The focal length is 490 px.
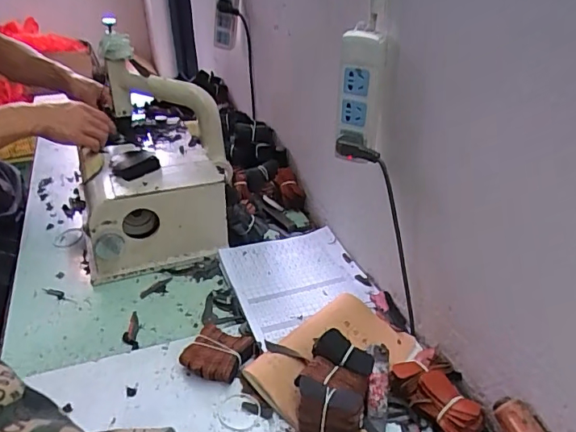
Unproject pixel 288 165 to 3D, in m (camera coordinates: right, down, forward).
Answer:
(0.001, -0.105, 1.028)

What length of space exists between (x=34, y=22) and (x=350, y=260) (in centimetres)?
238.9

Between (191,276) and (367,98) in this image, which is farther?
(191,276)

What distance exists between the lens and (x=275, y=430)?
1.865 feet

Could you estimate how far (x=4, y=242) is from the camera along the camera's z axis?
889 mm

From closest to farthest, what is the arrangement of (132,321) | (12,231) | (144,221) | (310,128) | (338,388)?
(338,388)
(132,321)
(144,221)
(12,231)
(310,128)

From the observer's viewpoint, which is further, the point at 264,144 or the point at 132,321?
the point at 264,144

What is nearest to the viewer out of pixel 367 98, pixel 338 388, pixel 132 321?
pixel 338 388

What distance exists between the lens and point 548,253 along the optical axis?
445 millimetres

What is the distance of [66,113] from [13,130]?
10.8 cm

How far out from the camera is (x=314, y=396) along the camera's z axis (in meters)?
0.534

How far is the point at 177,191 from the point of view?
2.558ft

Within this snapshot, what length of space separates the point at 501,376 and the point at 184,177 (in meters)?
0.541

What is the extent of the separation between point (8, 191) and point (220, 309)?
0.562m

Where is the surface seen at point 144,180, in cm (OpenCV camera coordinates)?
(-23.3, -5.8, 79.6)

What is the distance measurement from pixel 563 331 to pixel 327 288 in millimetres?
374

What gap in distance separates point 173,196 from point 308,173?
742 millimetres

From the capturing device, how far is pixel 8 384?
28.6 cm

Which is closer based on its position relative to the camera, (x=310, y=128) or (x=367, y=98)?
(x=367, y=98)

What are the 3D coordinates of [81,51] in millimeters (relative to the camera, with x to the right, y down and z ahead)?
(-1091, -870, 2593)

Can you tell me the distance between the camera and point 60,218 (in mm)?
965

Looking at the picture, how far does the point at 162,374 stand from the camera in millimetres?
632

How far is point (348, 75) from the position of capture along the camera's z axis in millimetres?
612
